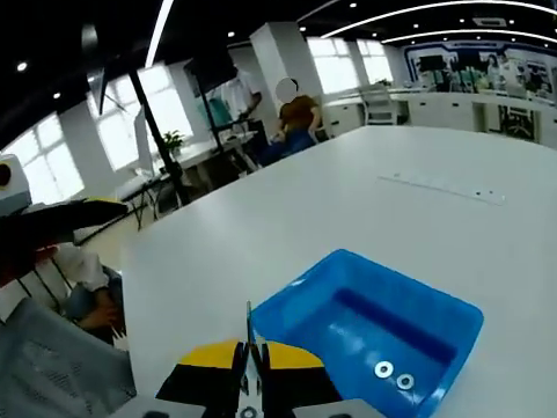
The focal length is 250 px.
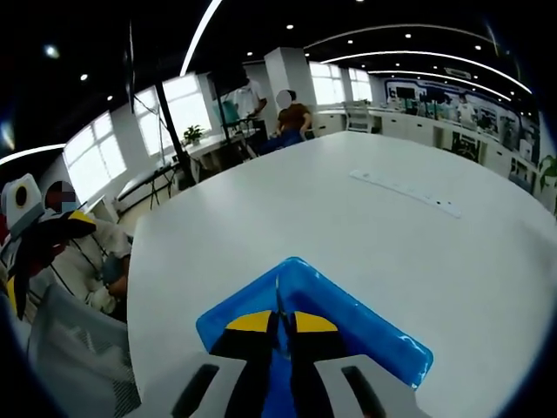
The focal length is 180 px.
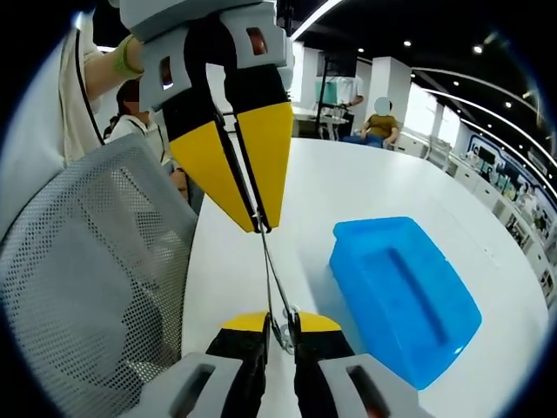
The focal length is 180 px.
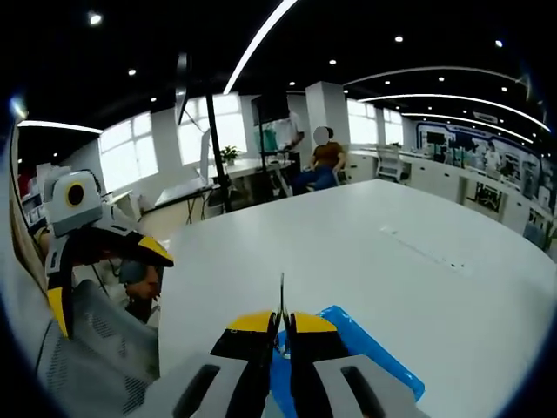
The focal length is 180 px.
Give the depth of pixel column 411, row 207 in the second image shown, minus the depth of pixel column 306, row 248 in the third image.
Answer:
7 cm
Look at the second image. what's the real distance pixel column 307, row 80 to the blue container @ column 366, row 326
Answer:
452 cm
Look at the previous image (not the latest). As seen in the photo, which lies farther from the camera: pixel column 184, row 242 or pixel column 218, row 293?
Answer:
pixel column 184, row 242
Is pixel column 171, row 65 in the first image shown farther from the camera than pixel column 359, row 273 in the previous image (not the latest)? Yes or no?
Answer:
yes
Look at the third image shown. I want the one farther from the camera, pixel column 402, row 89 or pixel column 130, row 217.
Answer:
pixel column 402, row 89
